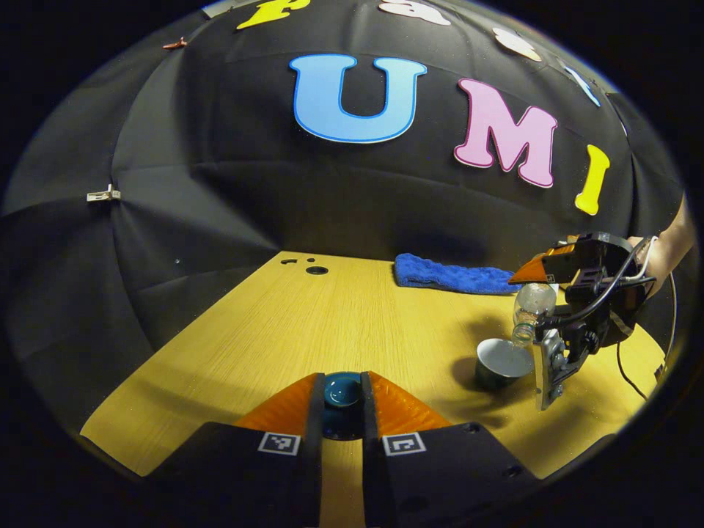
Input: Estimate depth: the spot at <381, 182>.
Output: 54.4 cm.
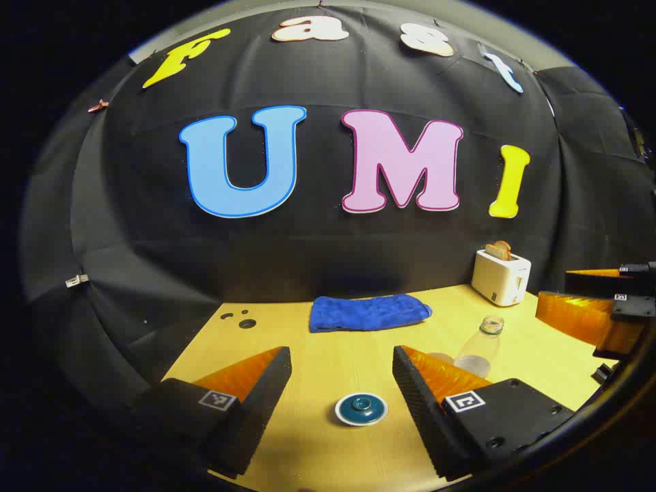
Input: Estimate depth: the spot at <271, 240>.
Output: 57.1 cm.
